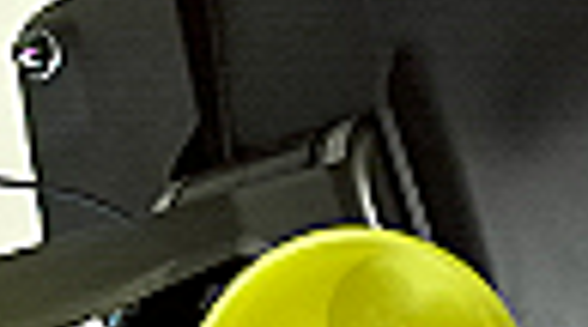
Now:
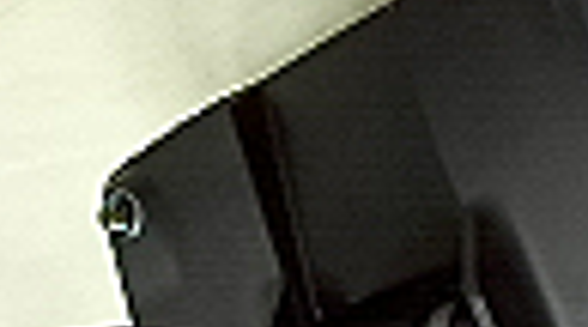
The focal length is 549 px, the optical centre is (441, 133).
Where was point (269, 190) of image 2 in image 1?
[195, 36]
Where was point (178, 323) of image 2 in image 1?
[83, 166]
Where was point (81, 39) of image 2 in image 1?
out of view
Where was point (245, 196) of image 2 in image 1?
[169, 36]
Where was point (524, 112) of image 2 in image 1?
out of view
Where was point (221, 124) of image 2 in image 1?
out of view
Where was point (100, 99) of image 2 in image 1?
out of view
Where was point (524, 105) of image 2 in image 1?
out of view
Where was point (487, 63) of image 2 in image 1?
out of view
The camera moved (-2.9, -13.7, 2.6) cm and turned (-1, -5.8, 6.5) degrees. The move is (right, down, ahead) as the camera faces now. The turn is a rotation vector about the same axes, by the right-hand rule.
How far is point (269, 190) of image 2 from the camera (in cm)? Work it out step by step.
Same point in image 1: (195, 36)
Lens distortion: small
Corrected for the turn = (195, 36) rotated by (1, 5.8, -6.5) degrees = (249, 55)
Disparity in y = 55 - 190 = -135 px
Pixels from centre = 55 - 133 = -78 px
Depth = (focal length * move down - pixels from centre * move ahead) / disparity = (549 * (-13.7) - (-78) * 2.6) / (-135) = (-7521.3 - (-202.8)) / (-135) = -7318.5 / (-135) = 54.2 cm
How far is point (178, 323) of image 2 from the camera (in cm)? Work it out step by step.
Same point in image 1: (83, 166)
Lens distortion: small
Corrected for the turn = (83, 166) rotated by (1, 5.8, -6.5) degrees = (163, 190)
Disparity in y = 190 - 323 = -133 px
Pixels from centre = 190 - 133 = 57 px
Depth = (focal length * move down - pixels from centre * move ahead) / disparity = (549 * (-13.7) - 57 * 2.6) / (-133) = (-7521.3 - 148.2) / (-133) = -7669.5 / (-133) = 57.7 cm
